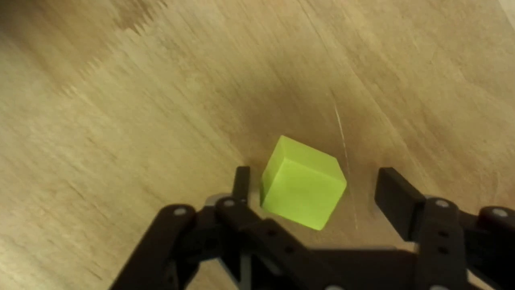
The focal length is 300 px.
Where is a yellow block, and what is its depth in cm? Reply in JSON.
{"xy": [305, 193], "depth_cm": 14.0}
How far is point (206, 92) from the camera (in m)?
0.153
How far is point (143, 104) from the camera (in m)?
0.153
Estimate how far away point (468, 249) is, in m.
0.115
